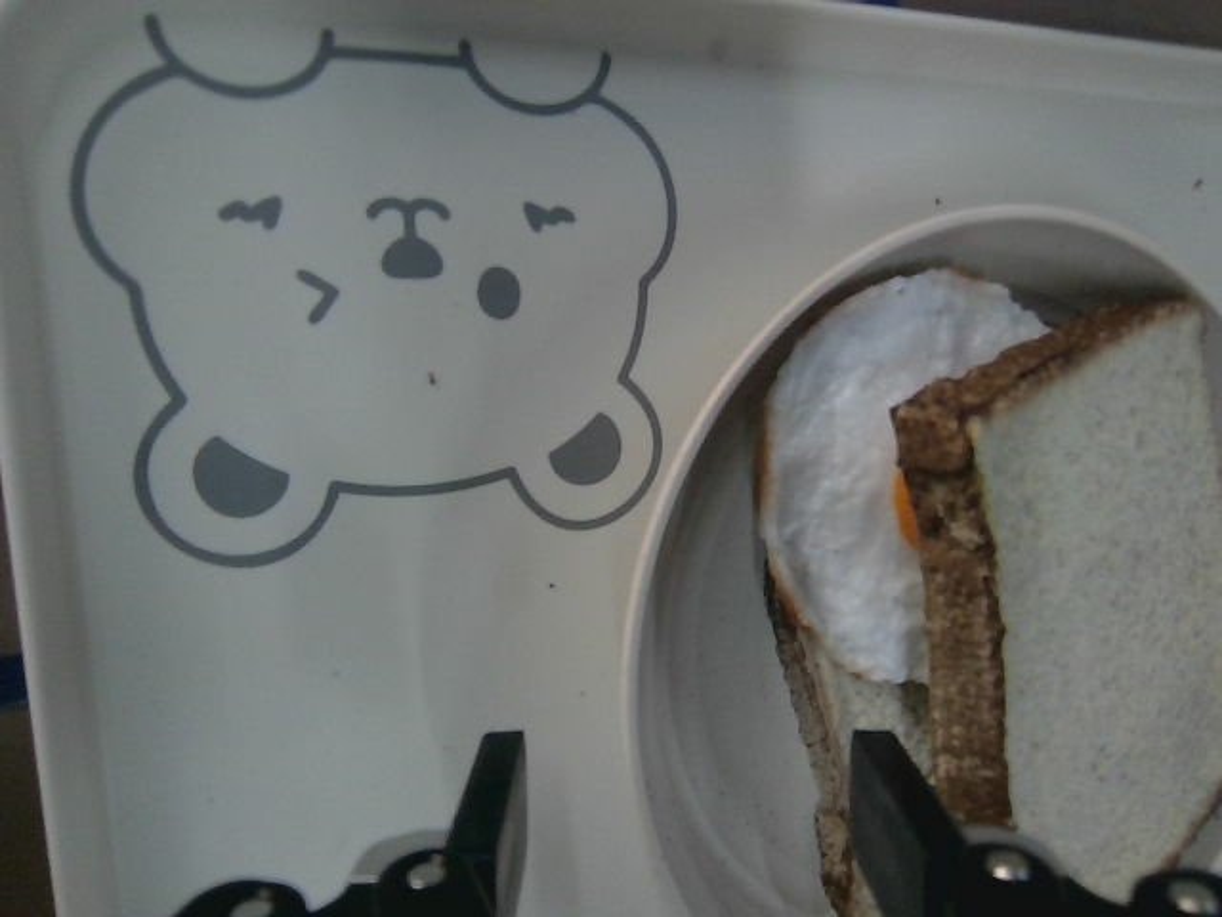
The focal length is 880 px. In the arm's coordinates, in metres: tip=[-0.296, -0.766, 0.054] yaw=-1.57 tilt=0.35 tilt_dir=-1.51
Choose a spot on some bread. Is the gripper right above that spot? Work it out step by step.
Bread: pixel (1058, 467)
Where the gripper would land: (600, 695)
Offset right in the picture ≈ 0.091 m
Offset up in the picture ≈ 0.053 m
Picture right, in the arm's axes = (cos(yaw), sin(yaw)) = (cos(-1.57), sin(-1.57)) = (0.001, -1.000)
Picture up, in the arm's axes = (-sin(yaw), cos(yaw)) = (1.000, 0.001)
Move = offset right × picture right + offset up × picture up = 0.091 × (0.001, -1.000) + 0.053 × (1.000, 0.001) = (0.053, -0.091) m
New position = tip + move = (-0.296, -0.766) + (0.053, -0.091) = (-0.243, -0.857) m
Length of the move = √(0.053² + (-0.091)²) = 0.105 m
Lined up (within 0.02 m)? 0.105 ≥ 0.02, so no
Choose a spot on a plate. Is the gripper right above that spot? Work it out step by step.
Plate: pixel (722, 774)
Where the gripper would land: (600, 695)
Offset right in the picture ≈ 0.031 m
Offset up in the picture ≈ -0.024 m
Picture right, in the arm's axes = (cos(yaw), sin(yaw)) = (cos(-1.57), sin(-1.57)) = (0.001, -1.000)
Picture up, in the arm's axes = (-sin(yaw), cos(yaw)) = (1.000, 0.001)
Move = offset right × picture right + offset up × picture up = 0.031 × (0.001, -1.000) + (-0.024) × (1.000, 0.001) = (-0.024, -0.031) m
New position = tip + move = (-0.296, -0.766) + (-0.024, -0.031) = (-0.320, -0.797) m
Length of the move = √((-0.024)² + (-0.031)²) = 0.039 m
Lined up (within 0.02 m)? 0.039 ≥ 0.02, so no
